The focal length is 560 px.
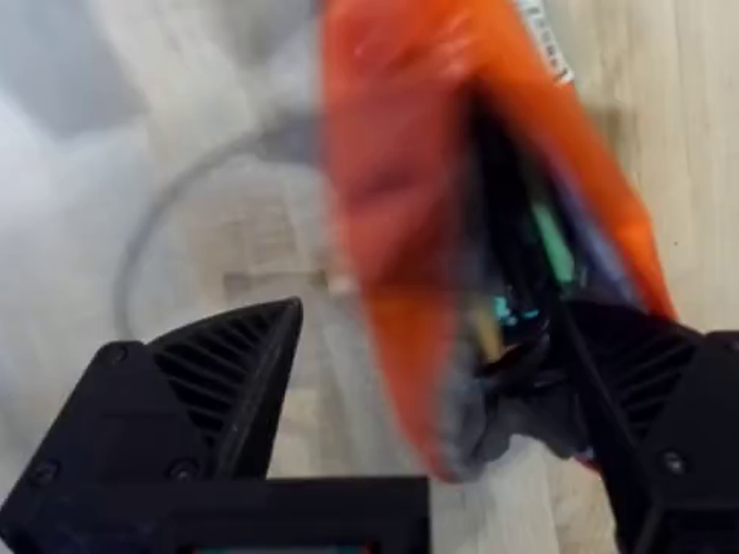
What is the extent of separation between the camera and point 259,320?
0.561ft

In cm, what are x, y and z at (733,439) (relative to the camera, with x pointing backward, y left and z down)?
(-10.6, -7.2, 3.2)

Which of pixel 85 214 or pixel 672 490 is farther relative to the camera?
pixel 85 214

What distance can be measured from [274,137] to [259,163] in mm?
13

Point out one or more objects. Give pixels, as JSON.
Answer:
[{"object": "orange bag", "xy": [401, 200]}]

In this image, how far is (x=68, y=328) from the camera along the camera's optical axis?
0.879 feet

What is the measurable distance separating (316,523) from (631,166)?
0.218 meters

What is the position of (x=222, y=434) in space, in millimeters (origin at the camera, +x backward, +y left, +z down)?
(-129, 32, 35)

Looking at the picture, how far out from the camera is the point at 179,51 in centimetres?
23.4

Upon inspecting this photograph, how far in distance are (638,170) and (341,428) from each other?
0.188 meters

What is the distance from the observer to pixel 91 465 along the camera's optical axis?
11.7 cm

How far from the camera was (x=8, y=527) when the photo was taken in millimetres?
106

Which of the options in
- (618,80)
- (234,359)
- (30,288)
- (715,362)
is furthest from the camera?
(30,288)

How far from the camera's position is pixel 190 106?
0.240 metres

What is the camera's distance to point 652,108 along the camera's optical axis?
0.782 ft

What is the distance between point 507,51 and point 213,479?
0.482 ft

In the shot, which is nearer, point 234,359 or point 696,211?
point 234,359

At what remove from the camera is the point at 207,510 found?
100 millimetres
